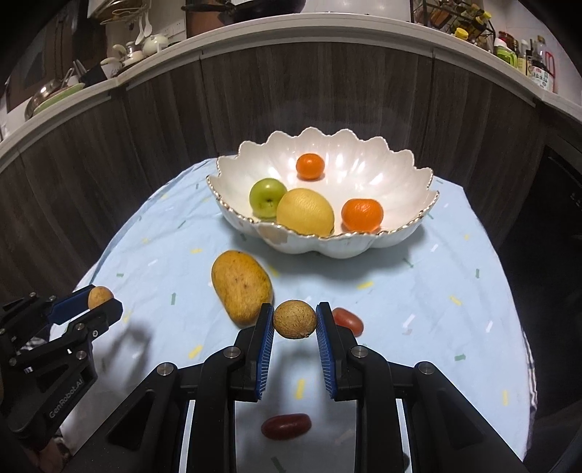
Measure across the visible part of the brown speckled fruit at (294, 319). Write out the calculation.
True size ≈ 2.0 cm
Endpoints: (294, 299), (294, 338)
Apparent size = 338 - 299 = 39 px
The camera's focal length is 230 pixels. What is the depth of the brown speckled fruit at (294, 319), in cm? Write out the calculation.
Depth = focal length * true size / apparent size = 230 * 2.0 / 39 = 11.8 cm
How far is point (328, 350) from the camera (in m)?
0.082
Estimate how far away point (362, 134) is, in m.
0.488
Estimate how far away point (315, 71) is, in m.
0.396
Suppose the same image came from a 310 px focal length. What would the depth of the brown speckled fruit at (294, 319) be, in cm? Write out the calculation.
Depth = focal length * true size / apparent size = 310 * 2.0 / 39 = 15.9 cm
